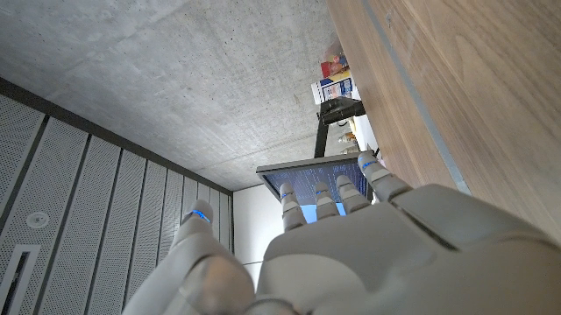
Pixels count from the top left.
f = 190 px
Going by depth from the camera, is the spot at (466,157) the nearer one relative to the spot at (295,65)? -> yes
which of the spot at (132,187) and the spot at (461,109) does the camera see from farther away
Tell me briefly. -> The spot at (132,187) is further.
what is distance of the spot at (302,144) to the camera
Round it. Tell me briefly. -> About 187 centimetres from the camera.
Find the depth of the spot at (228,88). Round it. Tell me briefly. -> Depth: 118 centimetres.
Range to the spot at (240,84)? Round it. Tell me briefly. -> Depth: 117 centimetres.
